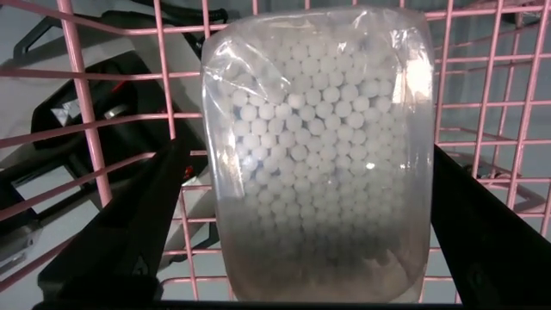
### Give the depth of the surface at (x=114, y=41) relative to the camera.
A. 56.7 centimeters B. 28.7 centimeters
A.

### For this image, determine the depth of the surface at (x=133, y=63).
A. 58.0 centimeters B. 31.0 centimeters
A.

### I want to know how far the surface at (x=60, y=110) is from the camera.
A. 136.8 centimeters B. 286.7 centimeters C. 601.0 centimeters D. 65.2 centimeters
D.

